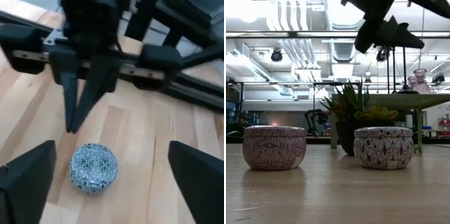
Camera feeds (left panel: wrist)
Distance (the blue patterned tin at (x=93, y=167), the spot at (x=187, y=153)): 185 mm
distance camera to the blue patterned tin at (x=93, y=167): 259 mm
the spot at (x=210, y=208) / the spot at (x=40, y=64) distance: 227 mm
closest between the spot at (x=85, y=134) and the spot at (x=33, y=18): The spot at (x=85, y=134)
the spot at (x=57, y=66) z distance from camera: 204 mm
